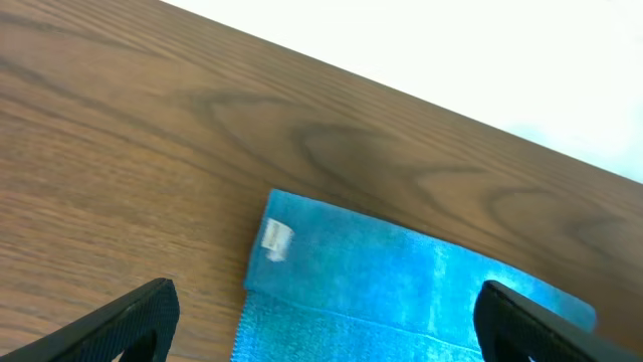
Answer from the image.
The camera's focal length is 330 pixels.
[request] What lateral correction lines the TCP up with the small white sewn-in label at (277, 235), in cm? Answer in a sentence.
[reply] My estimate is 3.4 cm to the left.
[request] For alignment with the cloth at (363, 287), is a left correction of the hand required? Write 1 for yes and 0 for no.
[reply] 0
[request] What is the depth gap between the gripper fingertips and the cloth at (363, 287), along the approach direction only, in cm? Tell me briefly.
[reply] Roughly 11.9 cm.
[request] How far forward, along the gripper's axis, is the small white sewn-in label at (277, 235) from the tips of the jaws, in cm? Answer in a sentence.
[reply] That'd be 13.0 cm.
